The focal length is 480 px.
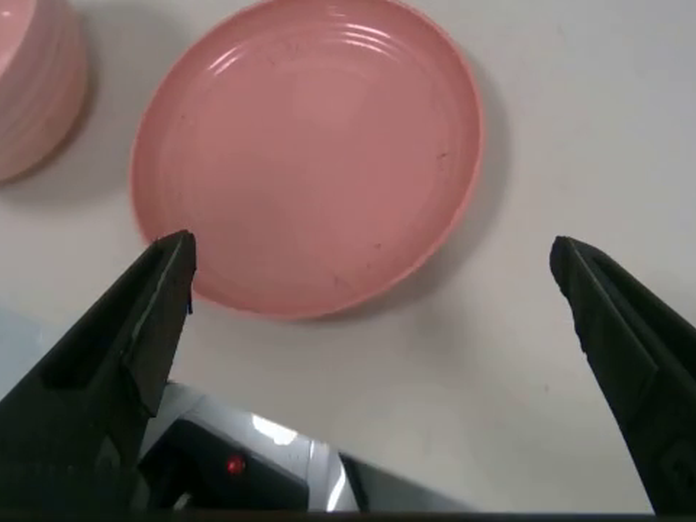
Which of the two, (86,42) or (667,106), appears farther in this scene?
(86,42)

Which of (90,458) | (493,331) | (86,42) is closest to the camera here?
(90,458)

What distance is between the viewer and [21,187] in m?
0.299

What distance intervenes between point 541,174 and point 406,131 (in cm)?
7.3

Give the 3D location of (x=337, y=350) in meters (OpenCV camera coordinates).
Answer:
(-0.005, 0.043, 0.230)

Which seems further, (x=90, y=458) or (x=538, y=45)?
(x=538, y=45)

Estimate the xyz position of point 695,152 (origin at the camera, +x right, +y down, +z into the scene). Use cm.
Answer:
(16.6, -5.2, 22.8)

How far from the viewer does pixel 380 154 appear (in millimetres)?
258

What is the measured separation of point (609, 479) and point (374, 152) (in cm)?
18.6

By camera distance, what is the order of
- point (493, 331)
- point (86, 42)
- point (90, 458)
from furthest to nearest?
point (86, 42) > point (493, 331) > point (90, 458)

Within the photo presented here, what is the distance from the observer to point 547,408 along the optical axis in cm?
20.6

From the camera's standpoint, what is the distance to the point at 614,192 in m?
0.229

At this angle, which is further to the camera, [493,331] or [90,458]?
[493,331]

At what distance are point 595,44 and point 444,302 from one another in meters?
0.165

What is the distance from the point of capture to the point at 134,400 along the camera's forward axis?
0.085m

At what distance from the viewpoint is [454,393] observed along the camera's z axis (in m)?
0.215

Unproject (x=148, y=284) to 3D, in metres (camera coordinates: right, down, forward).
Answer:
(-0.041, 0.005, 0.097)

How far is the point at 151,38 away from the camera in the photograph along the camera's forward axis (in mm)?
318

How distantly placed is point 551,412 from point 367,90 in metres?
0.191

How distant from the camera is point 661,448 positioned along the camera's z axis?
81 millimetres

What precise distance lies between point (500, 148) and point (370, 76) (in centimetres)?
8.6

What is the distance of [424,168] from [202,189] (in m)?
0.125

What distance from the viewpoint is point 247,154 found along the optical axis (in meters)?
0.272
